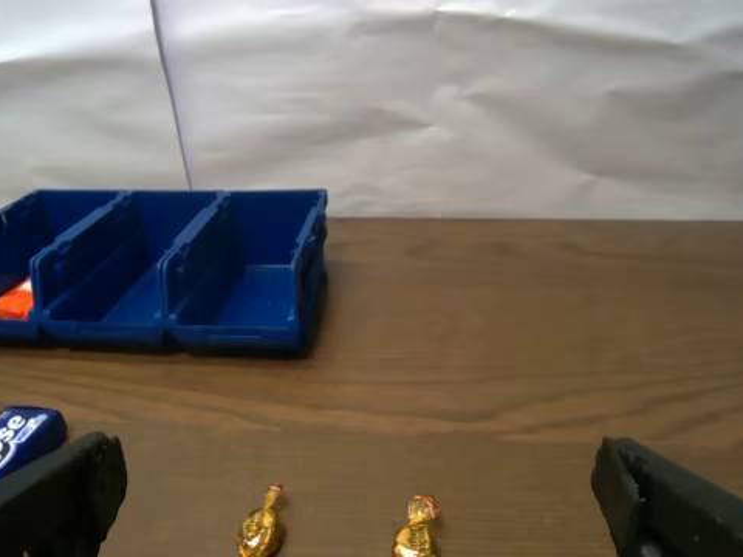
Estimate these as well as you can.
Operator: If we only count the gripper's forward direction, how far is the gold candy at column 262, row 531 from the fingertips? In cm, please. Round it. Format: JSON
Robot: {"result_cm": 9}
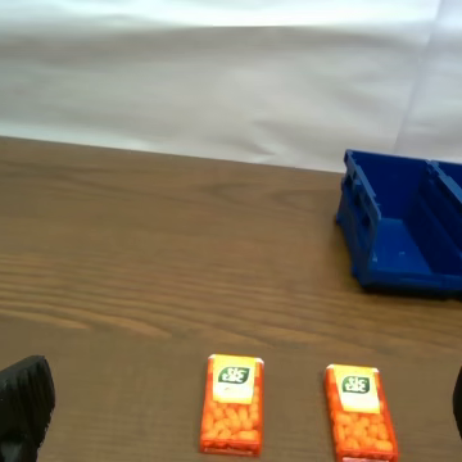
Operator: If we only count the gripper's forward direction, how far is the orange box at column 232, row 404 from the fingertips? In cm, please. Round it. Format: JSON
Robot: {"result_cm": 11}
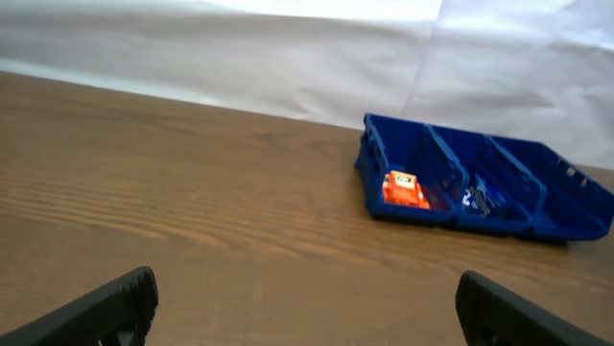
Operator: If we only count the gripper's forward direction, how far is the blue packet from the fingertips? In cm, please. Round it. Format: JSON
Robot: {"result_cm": 29}
